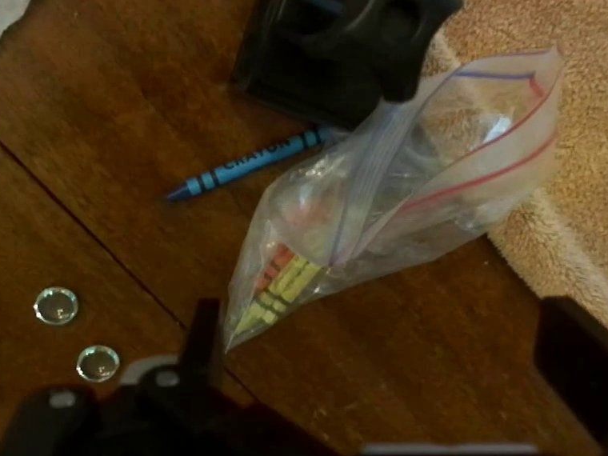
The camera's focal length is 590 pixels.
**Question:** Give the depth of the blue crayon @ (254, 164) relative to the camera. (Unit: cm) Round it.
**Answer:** 27 cm.

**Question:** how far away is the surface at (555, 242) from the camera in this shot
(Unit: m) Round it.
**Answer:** 0.31 m.

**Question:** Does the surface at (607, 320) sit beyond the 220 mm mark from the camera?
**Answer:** Yes.

